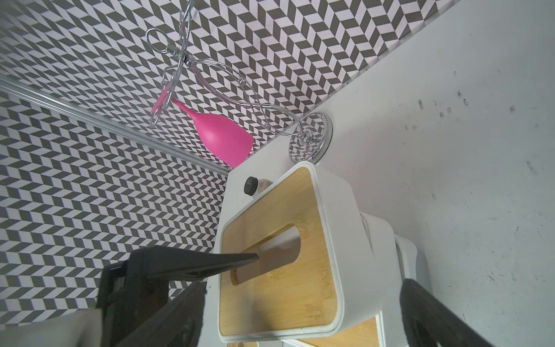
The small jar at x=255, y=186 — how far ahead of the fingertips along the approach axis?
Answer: Approximately 36.1 cm.
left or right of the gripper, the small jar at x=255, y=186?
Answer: Left!
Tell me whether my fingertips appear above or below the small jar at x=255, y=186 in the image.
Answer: Below.
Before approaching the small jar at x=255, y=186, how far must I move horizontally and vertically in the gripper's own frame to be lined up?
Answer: Left: 8.8 cm; down: 14.1 cm.
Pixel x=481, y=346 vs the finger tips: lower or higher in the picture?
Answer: Lower.
